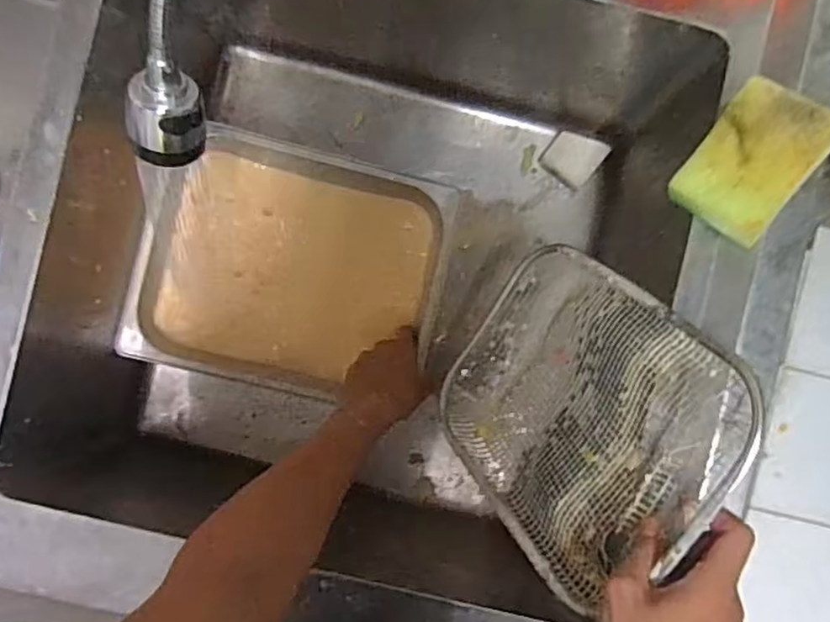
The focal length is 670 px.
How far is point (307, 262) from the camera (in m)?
0.727
